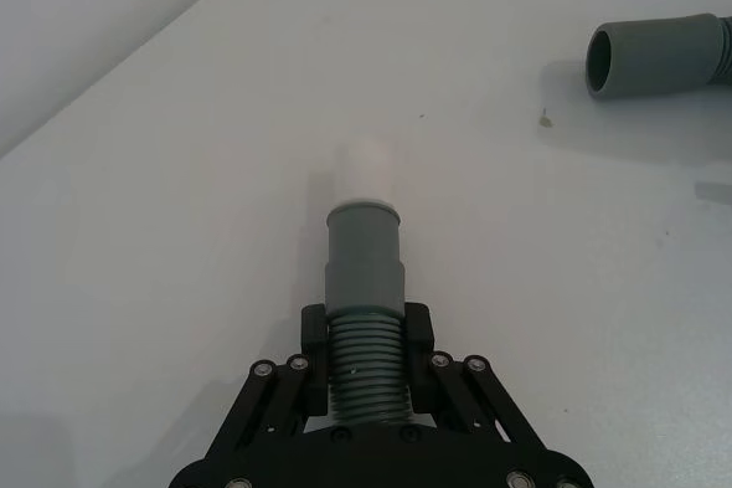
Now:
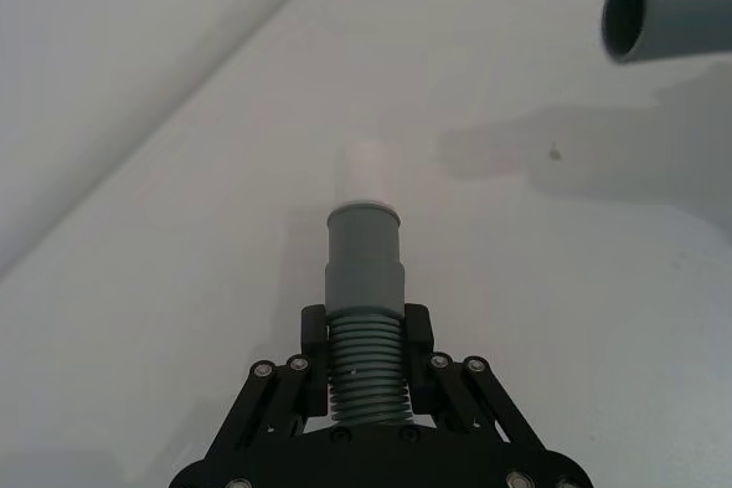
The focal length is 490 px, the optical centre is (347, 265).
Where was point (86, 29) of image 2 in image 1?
out of view
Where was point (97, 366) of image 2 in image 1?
[36, 305]
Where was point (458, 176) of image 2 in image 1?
[450, 131]
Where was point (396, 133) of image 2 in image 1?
[387, 80]
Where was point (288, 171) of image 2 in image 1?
[267, 110]
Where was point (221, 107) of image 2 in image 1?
[197, 35]
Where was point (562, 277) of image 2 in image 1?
[553, 243]
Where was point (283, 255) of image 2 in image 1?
[256, 198]
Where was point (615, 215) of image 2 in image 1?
[611, 184]
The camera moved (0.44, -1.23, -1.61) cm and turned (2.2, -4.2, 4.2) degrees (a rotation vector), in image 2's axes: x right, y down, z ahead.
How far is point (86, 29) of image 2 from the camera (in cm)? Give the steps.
Same point in image 1: out of view, so can't triangulate
Depth ~ 22.0 cm
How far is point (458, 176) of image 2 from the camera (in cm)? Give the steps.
Same point in image 1: (450, 131)
Lens distortion: small
Without the rotation = (450, 131) rotated by (-2.2, 4.2, -4.2) degrees = (477, 140)
Parallax in y = 140 - 176 = -36 px
Pixels from centre = 140 - 265 = -125 px
Depth = (focal length * move down - pixels from centre * move ahead) / parallax = (490 * (-1.23) - (-125) * (-1.61)) / (-36) = (-602.7 - 201.25) / (-36) = -803.95 / (-36) = 22.3 cm
